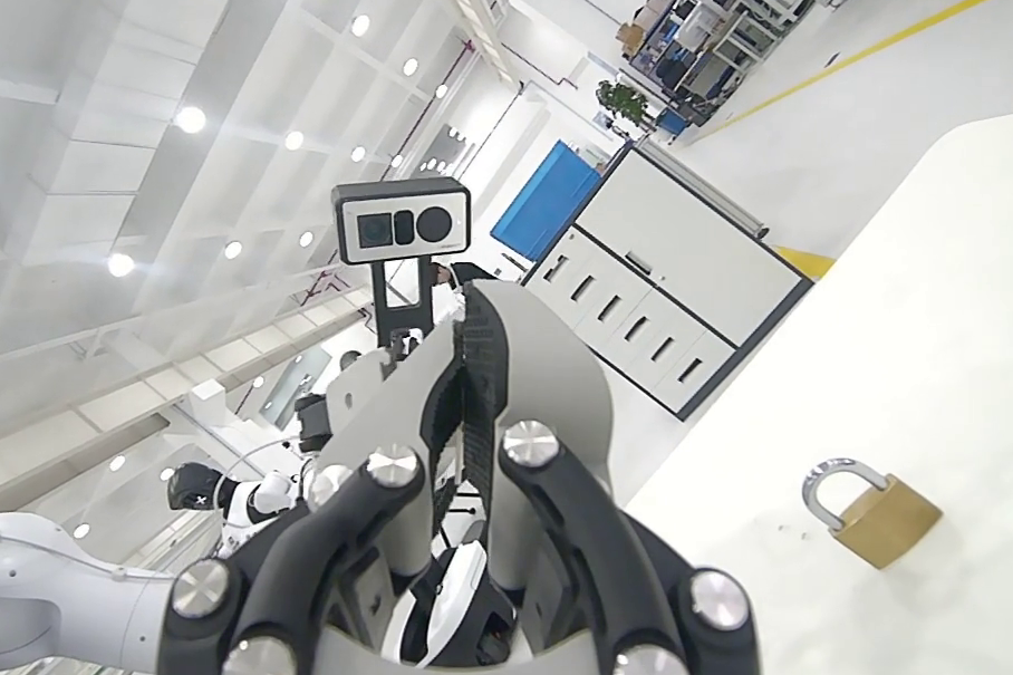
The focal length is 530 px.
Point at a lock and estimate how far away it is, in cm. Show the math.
Location: (875, 518)
Edge pixels: (838, 542), (890, 474)
Span in pixels = √((890 - 838)² + (542 - 474)²) = 86 px
True span ≈ 4.4 cm
Distance = focal length × true span / span in pixels = 530 × 4.4 / 86 = 27.1 cm
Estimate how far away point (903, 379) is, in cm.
33.3
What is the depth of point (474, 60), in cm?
644.8
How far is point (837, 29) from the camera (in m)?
4.04
